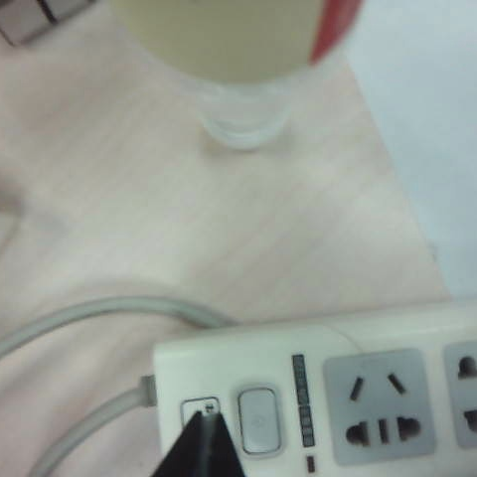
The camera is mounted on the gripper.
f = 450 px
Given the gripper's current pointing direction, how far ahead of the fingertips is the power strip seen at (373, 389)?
0.044 m
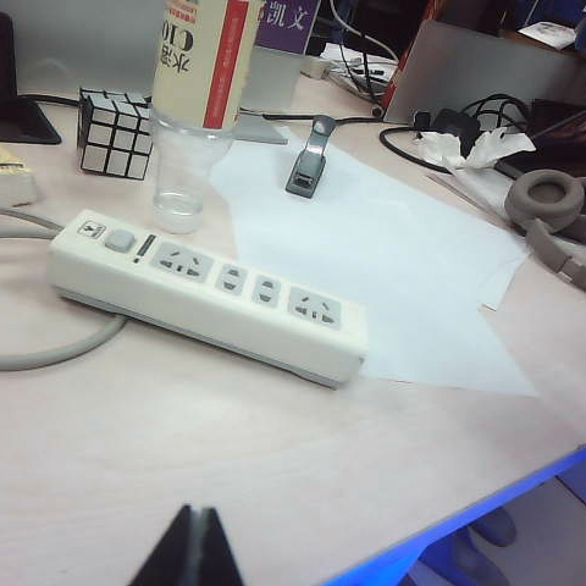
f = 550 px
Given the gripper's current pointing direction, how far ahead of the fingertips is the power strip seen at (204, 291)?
0.219 m
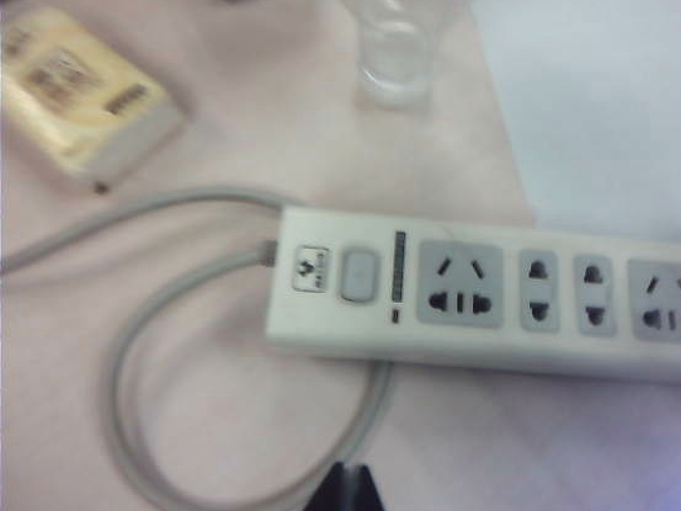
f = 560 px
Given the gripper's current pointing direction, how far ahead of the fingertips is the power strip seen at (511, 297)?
0.121 m
